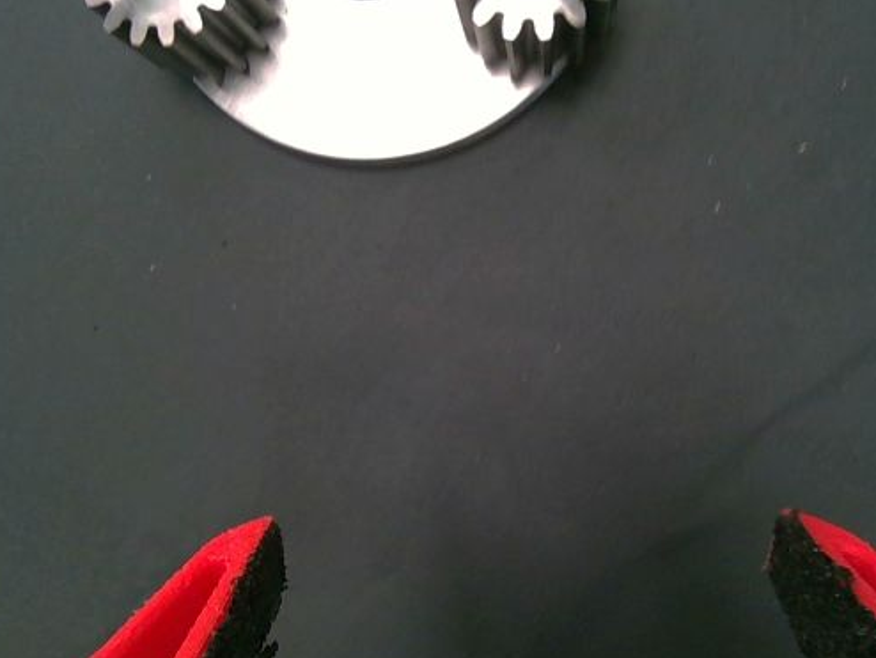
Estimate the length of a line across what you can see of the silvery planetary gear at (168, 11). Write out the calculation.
Real span: about 4.4 cm
Opposite edges: (98, 11), (277, 11)
Span in the image = 277 - 98 = 179 px
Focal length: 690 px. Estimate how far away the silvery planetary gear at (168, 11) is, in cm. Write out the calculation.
Distance = focal length * real span / span in the image = 690 * 4.4 / 179 = 17.0 cm
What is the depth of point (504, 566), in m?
0.19
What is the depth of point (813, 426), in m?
0.18
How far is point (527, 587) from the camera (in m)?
0.19
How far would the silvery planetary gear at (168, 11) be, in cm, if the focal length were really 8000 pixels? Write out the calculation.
Distance = focal length * real span / span in the image = 8000 * 4.4 / 179 = 196.6 cm
